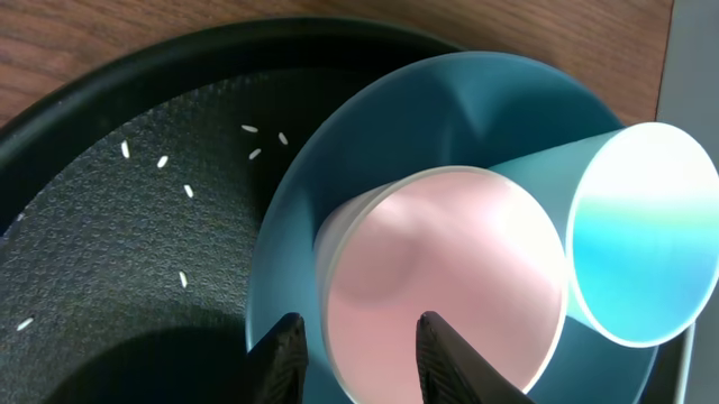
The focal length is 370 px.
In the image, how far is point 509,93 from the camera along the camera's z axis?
6.51 inches

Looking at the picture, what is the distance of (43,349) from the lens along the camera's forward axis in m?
0.144

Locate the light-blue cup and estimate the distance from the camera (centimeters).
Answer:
(640, 237), 16.0 centimeters

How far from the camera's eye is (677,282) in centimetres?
14.7

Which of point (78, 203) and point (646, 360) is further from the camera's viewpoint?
point (646, 360)

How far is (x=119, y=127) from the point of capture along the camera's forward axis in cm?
14.8

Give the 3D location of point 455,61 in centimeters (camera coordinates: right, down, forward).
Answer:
(3.6, -5.5, 14.2)

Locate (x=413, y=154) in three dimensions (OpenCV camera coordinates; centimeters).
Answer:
(2.6, -2.4, 18.2)

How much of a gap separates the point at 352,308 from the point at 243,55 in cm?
12.2

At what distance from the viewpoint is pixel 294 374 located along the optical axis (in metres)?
0.081

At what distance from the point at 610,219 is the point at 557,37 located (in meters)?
0.122

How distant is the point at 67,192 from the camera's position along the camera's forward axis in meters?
0.144

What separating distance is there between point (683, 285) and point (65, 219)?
9.80 inches

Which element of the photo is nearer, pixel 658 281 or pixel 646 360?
pixel 658 281

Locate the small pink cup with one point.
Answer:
(449, 282)

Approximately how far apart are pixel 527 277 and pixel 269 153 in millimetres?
118

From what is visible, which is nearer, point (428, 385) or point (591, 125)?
point (428, 385)

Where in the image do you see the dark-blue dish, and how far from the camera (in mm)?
[494, 112], 176 mm

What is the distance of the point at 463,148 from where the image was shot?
19.0 cm

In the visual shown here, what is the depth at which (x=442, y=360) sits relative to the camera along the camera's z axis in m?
0.070
